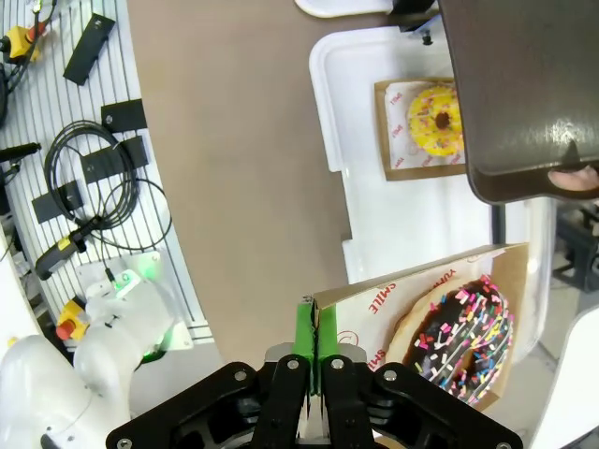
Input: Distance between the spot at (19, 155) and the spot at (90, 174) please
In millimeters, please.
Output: 164
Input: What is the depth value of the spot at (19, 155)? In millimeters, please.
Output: 454
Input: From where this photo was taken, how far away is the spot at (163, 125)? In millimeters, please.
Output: 441
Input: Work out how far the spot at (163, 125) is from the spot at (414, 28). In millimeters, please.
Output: 367
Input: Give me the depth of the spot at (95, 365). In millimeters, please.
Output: 438
